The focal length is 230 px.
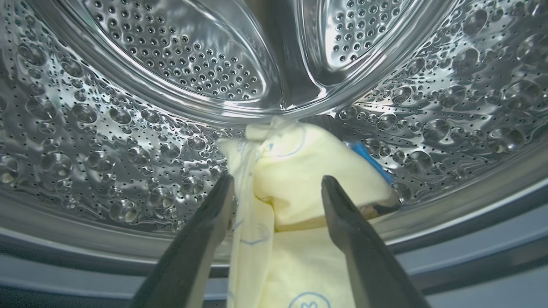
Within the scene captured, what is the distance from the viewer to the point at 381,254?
0.068 metres

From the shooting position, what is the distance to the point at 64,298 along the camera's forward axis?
4.25 inches

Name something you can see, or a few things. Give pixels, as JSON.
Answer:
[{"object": "clothes", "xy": [306, 172]}, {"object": "washing machine", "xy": [119, 102]}]

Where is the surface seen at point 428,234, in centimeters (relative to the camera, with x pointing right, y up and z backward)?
(9.4, -4.9, -13.8)

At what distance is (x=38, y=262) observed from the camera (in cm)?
10.7

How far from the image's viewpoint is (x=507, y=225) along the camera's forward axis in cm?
11.2

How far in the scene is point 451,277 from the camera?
0.117 metres

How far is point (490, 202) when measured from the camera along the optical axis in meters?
0.124

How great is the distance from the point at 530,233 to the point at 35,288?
236mm

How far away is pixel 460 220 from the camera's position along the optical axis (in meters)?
0.130

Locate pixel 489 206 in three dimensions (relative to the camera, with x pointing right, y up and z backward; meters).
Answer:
(0.121, -0.030, -0.123)

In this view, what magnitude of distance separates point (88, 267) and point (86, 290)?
1.1cm

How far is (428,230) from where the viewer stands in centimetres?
13.9

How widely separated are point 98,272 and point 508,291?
0.671 ft
